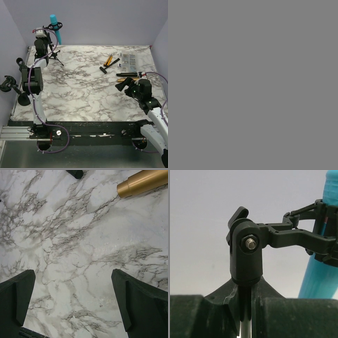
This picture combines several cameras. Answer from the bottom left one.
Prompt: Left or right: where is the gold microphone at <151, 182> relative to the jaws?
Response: right

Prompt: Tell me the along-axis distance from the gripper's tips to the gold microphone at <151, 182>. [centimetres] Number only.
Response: 13.0

